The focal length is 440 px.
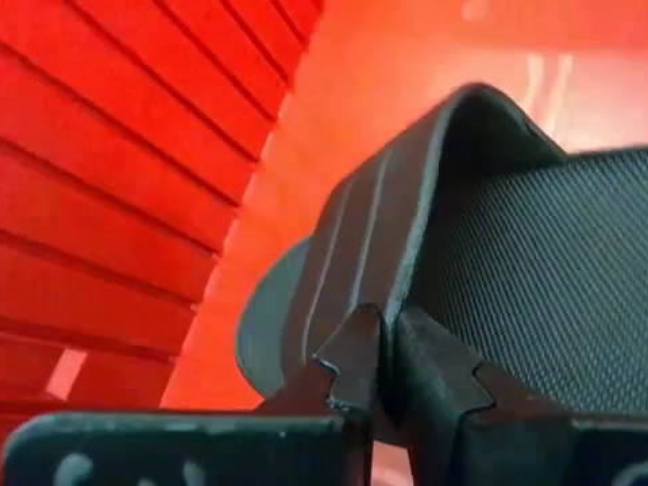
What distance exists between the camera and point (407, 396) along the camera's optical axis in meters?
0.085

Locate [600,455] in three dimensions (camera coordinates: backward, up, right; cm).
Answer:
(-3.4, -1.7, 2.2)

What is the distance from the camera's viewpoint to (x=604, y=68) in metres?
0.201

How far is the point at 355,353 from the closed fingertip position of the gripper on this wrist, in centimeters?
3.5

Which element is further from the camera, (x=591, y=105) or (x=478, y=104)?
(x=591, y=105)

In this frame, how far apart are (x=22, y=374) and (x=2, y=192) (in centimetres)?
7.7

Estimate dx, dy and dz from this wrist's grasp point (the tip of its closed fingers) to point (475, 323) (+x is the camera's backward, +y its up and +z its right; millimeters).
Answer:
(-30, -6, 34)

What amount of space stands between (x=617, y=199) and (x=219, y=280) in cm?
20.5

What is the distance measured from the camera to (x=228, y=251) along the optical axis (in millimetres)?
268

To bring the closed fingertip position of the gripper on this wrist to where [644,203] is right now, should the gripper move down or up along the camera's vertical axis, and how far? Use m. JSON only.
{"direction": "up", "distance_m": 0.033}

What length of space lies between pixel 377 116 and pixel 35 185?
17.5 centimetres

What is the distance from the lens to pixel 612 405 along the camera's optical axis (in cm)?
11.7

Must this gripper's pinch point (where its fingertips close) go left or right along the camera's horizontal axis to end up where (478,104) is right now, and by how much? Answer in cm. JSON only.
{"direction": "right", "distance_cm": 3.1}

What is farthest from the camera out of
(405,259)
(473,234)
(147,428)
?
(473,234)

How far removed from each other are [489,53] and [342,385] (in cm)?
23.2

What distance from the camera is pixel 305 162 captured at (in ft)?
0.880

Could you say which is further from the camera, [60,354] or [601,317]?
[60,354]

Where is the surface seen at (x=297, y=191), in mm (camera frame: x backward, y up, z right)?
(-263, 31, -15)

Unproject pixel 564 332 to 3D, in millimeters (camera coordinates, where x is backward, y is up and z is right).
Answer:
(-128, -27, 73)

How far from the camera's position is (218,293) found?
0.259 m

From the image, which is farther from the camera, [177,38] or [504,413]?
[177,38]

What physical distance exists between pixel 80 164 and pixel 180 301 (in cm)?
9.0

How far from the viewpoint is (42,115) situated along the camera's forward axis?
0.601 feet

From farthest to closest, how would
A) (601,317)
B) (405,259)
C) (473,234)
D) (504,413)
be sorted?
1. (473,234)
2. (601,317)
3. (405,259)
4. (504,413)

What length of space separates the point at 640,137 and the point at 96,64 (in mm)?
241

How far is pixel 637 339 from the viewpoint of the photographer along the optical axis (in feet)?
0.394

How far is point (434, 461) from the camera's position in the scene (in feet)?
0.229
